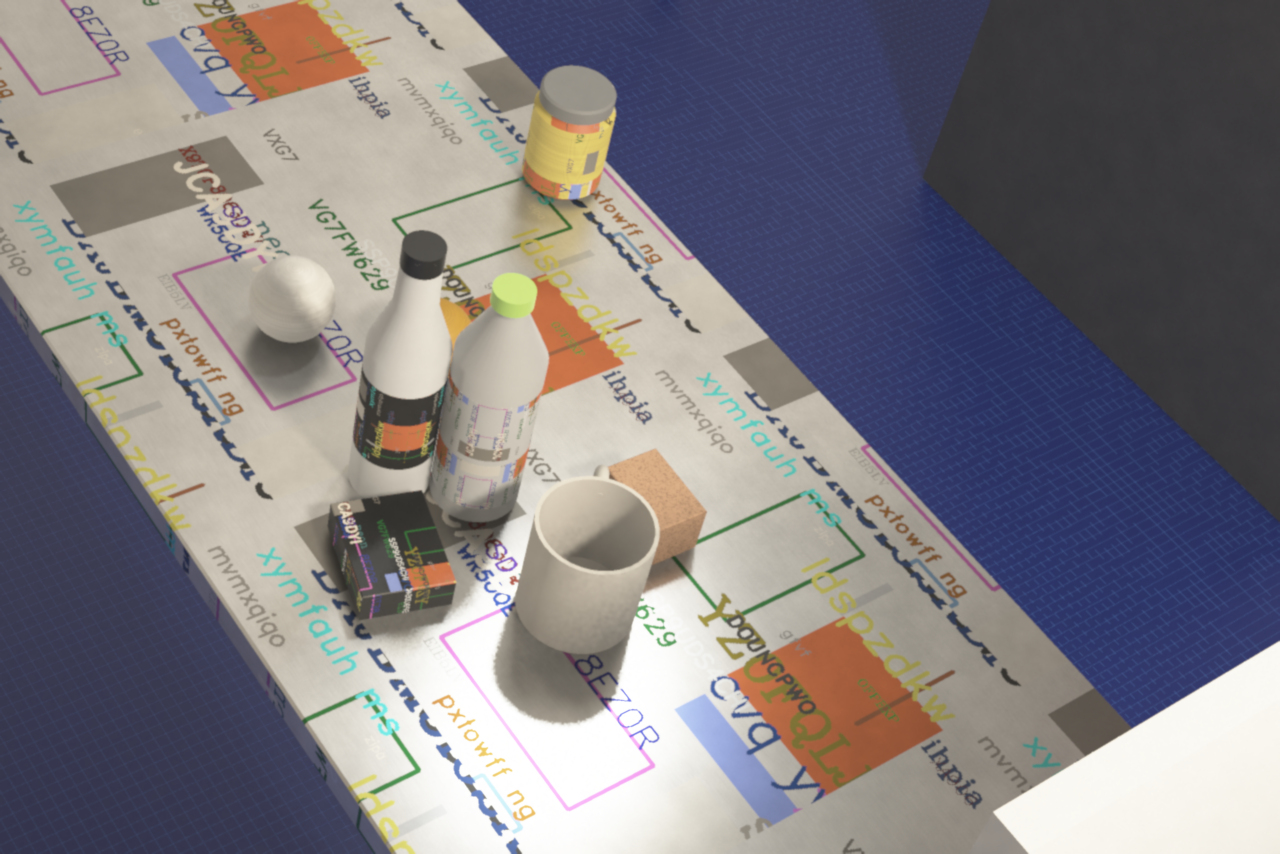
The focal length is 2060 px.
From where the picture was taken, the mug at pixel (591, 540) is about 148 centimetres away.
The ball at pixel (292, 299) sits 154 centimetres from the camera.
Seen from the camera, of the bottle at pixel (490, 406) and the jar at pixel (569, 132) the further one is the jar.
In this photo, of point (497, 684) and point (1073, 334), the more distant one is point (1073, 334).
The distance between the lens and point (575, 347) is 164 centimetres.
